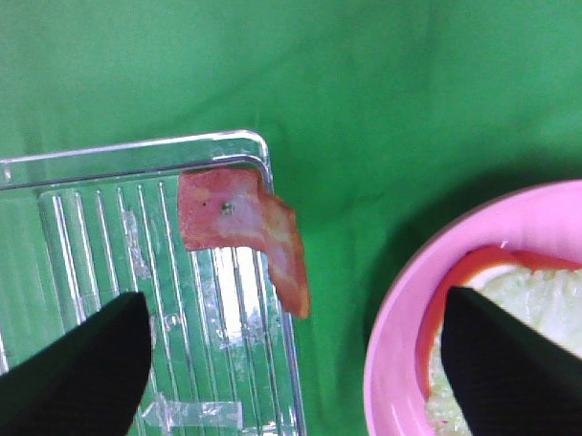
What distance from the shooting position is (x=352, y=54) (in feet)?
0.770

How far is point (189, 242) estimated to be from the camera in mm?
249

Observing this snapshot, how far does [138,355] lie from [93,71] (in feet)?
0.583

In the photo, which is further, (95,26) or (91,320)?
(95,26)

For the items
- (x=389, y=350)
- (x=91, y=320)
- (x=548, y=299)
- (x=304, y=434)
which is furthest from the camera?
(x=304, y=434)

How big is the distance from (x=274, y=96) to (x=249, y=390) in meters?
0.160

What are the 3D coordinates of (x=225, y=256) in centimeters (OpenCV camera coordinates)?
(-3.5, 2.1, 25.3)

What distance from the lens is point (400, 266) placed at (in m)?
0.251

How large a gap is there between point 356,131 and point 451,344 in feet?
0.476

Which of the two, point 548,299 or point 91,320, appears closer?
point 91,320

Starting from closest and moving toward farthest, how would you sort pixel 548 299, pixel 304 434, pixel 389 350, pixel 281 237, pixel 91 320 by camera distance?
pixel 91 320 < pixel 281 237 < pixel 548 299 < pixel 389 350 < pixel 304 434

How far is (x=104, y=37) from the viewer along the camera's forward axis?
236 mm

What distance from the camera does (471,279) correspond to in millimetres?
231

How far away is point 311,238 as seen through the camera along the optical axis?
0.250 m

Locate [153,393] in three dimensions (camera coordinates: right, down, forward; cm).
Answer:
(-7.6, 9.6, 26.7)

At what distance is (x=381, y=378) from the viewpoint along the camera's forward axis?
24.3 cm

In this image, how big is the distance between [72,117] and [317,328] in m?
0.169

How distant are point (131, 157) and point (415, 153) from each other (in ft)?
0.482

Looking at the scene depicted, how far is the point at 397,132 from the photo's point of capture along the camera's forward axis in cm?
24.0

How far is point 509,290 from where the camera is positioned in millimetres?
227

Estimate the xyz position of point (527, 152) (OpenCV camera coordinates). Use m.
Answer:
(0.120, -0.033, 0.240)

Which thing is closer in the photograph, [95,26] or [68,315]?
[95,26]

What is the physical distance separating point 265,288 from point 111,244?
8.5cm
